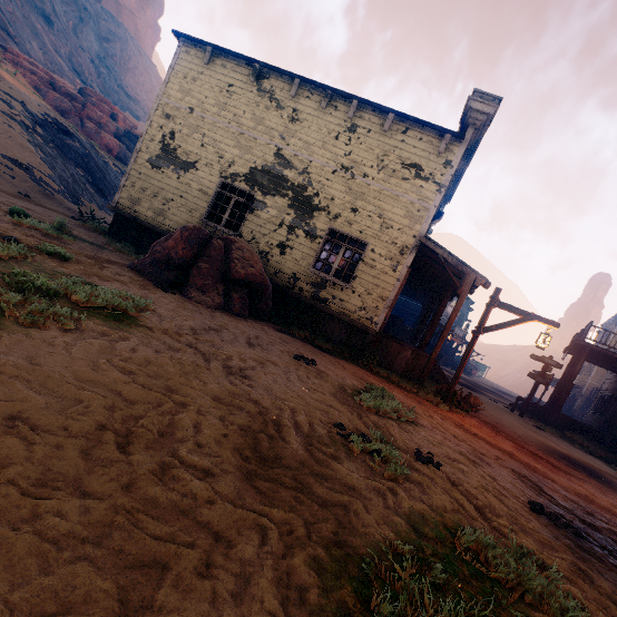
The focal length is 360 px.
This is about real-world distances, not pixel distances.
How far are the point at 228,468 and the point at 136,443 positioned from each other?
60 centimetres

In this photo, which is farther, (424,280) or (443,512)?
(424,280)

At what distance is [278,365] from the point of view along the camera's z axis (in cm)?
574

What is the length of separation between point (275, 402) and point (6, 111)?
24.0 meters

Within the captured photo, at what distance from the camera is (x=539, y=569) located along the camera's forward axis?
274 centimetres

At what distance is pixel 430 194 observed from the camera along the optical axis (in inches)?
414

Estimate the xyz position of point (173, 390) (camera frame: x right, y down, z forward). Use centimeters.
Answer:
(-121, 74, 324)

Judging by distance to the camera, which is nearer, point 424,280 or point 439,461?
point 439,461

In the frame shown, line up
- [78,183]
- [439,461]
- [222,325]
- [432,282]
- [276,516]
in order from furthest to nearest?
[78,183] > [432,282] > [222,325] > [439,461] > [276,516]

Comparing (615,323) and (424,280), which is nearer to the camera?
(424,280)

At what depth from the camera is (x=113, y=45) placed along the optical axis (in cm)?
6363

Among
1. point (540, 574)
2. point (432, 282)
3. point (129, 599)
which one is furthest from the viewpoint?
point (432, 282)

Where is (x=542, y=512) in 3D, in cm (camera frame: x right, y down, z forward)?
(291, 254, 418)

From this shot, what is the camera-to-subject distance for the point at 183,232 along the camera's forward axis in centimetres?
851

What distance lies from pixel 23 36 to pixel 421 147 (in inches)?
1903

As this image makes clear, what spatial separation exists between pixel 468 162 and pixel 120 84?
70.6 m

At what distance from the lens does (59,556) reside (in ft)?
4.50

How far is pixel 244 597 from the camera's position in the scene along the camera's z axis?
1516mm

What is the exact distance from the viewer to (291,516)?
213 cm

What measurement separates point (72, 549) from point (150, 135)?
13869mm

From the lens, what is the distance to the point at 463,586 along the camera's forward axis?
2.19 meters

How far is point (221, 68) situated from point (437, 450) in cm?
1314

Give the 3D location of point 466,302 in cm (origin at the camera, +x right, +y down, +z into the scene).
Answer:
(2034, -76, 4491)
